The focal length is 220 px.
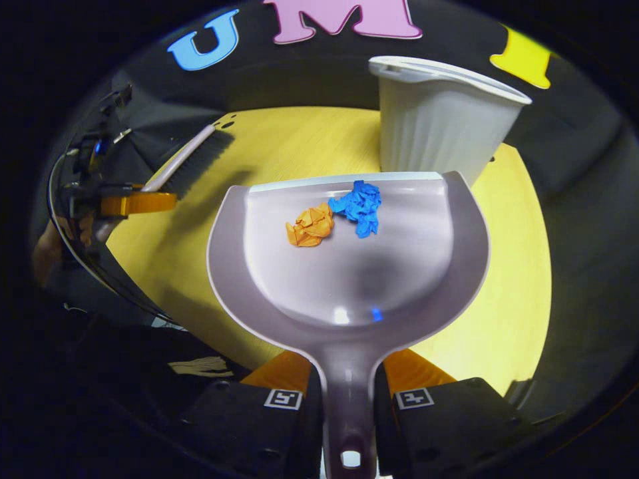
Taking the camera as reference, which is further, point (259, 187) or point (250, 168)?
point (250, 168)

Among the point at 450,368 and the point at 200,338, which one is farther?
the point at 200,338

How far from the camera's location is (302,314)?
0.495ft

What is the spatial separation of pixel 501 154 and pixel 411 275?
35.7cm

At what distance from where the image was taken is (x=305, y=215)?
173mm

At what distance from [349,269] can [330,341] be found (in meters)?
0.064

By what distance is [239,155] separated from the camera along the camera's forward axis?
0.339 metres

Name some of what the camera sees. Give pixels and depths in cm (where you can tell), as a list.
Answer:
- lilac dustpan (349, 280): 15.6 cm
- blue paper wad (357, 205): 16.7 cm
- bin (438, 124)
- orange paper wad (310, 226): 17.1 cm
- broom (193, 159)

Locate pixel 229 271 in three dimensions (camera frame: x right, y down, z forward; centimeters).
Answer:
(-7.1, 2.7, 15.4)

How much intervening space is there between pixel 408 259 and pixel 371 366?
9.5 cm

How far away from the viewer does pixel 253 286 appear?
0.538 feet

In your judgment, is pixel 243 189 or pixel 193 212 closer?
pixel 243 189

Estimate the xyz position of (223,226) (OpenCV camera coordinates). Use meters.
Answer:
(-0.081, -0.013, 0.167)

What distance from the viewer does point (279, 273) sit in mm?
169

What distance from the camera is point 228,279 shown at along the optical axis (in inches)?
5.79

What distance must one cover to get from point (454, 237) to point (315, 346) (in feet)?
0.454

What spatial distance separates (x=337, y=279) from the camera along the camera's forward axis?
6.25 inches

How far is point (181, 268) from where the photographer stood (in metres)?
0.238
